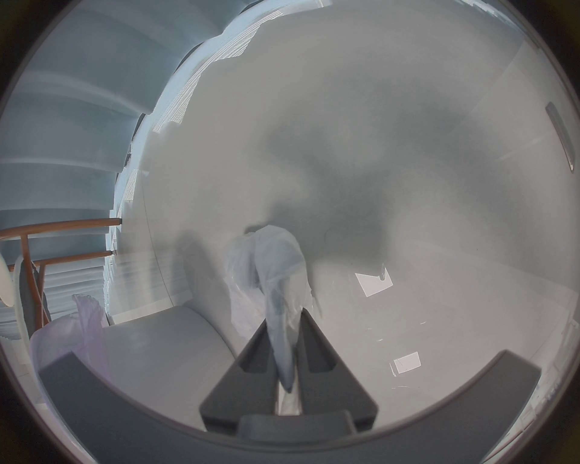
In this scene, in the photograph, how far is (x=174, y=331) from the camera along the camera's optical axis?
0.472 ft

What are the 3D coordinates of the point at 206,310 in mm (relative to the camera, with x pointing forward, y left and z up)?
(204, 126, -119)

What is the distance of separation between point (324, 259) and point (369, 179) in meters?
0.079

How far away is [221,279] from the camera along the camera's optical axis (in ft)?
0.610

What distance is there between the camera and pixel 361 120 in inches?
4.60

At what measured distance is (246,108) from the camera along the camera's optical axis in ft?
0.536

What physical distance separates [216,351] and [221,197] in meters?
0.200

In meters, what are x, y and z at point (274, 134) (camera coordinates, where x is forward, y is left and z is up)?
(0.150, 0.016, 0.102)

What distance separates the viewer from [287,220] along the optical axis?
14.8 cm

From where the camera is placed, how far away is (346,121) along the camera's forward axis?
4.81 inches

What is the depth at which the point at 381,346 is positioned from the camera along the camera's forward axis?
11.6 centimetres

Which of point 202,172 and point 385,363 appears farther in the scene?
point 202,172

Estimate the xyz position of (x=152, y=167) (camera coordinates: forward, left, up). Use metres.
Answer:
(0.271, 0.315, 0.146)

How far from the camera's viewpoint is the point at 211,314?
0.199 m

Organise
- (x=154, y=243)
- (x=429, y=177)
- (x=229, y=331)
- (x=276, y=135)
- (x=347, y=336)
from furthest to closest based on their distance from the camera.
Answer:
(x=154, y=243) > (x=229, y=331) > (x=276, y=135) > (x=347, y=336) > (x=429, y=177)

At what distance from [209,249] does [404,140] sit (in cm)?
24.4

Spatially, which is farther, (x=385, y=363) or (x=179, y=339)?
(x=179, y=339)

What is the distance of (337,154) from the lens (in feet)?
0.418

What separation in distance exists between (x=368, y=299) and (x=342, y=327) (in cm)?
3.8

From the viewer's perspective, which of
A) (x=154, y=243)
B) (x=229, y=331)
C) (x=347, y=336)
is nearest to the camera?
(x=347, y=336)

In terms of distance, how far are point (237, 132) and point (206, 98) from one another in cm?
13.1

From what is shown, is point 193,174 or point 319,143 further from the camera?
point 193,174

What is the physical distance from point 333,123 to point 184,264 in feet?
0.910
